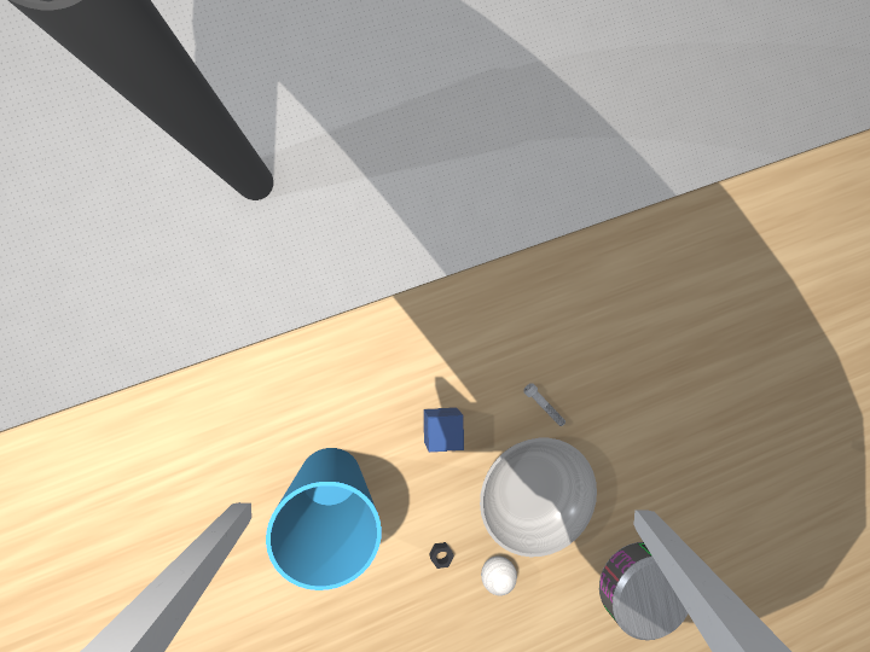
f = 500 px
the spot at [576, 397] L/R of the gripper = Right.
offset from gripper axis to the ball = Right: 0.050m, then down: 0.230m.
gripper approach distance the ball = 0.295m.
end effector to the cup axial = 0.268m.
